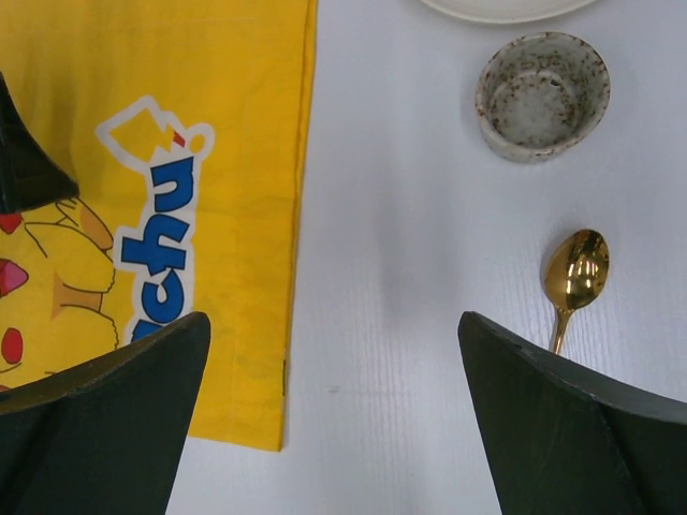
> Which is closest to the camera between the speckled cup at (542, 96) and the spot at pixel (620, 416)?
The spot at pixel (620, 416).
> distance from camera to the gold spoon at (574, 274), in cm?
24.8 centimeters.
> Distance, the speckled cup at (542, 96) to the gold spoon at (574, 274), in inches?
4.6 inches.
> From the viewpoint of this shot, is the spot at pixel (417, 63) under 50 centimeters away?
Yes.
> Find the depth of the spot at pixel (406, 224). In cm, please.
29.9 centimeters.
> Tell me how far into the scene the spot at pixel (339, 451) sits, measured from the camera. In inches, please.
12.2 inches.
